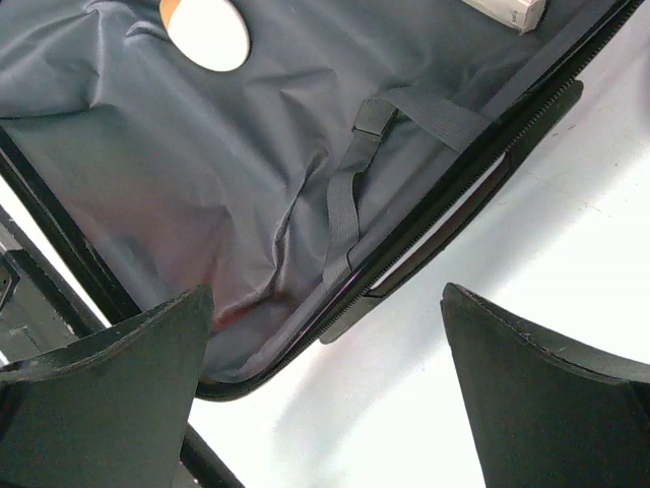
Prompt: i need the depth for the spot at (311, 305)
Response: 26.1 cm

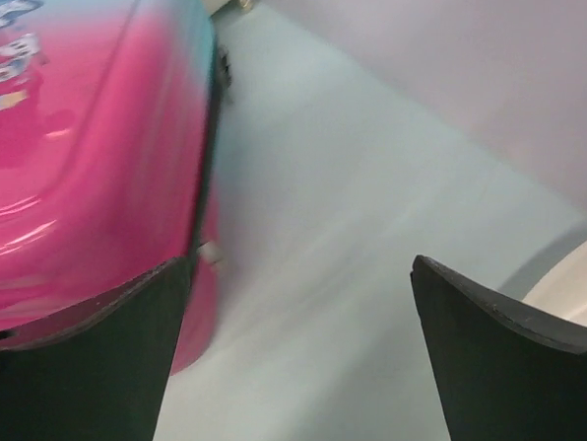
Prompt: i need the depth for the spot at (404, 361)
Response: 35.1 cm

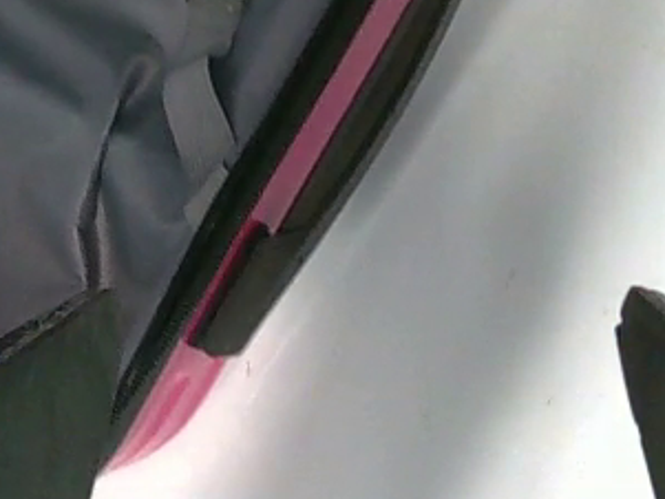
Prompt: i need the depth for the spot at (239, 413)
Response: 37.2 cm

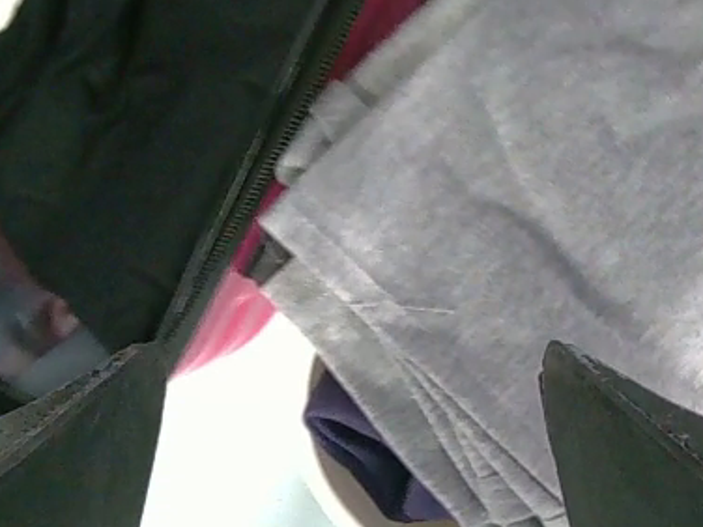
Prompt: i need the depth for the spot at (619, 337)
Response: 23.0 cm

